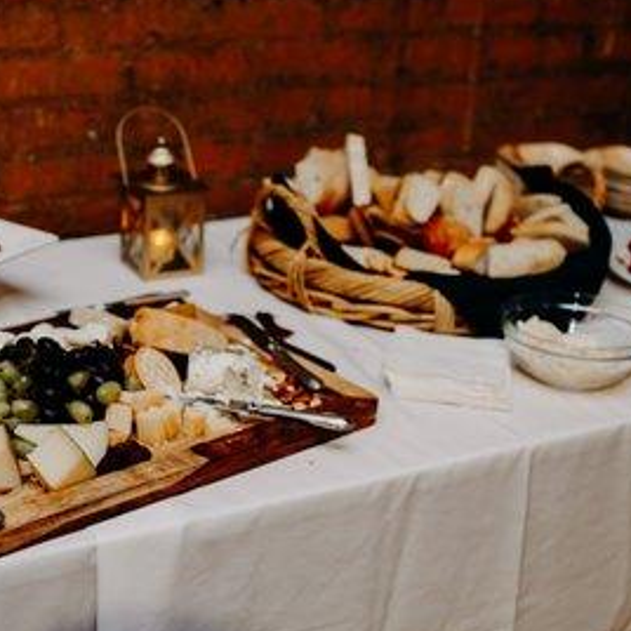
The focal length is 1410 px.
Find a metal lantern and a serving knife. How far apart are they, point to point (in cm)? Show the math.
Metal lantern: at (161, 206), depth ≈ 157.6 cm
Serving knife: at (271, 410), depth ≈ 125.1 cm
Gap in the image plane ≈ 22.7 cm
Depth gap = 157.6 - 125.1 = 32.5 cm
Total distance = √(gap in the image plane² + depth gap²) = √(22.7² + 32.5²) = 39.6 cm
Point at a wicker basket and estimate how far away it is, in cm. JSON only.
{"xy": [392, 293], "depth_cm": 145.3}
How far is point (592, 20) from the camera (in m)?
2.184
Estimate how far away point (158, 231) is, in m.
1.593
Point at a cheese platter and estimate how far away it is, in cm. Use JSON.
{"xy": [52, 424], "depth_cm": 122.4}
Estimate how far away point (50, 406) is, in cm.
124.9
